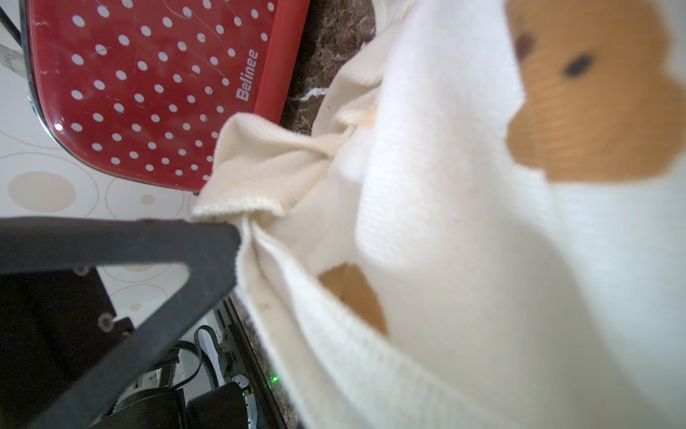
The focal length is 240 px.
> What's the distance to the red dotted toaster at (148, 85) from the camera position?
I'd estimate 0.200 m.
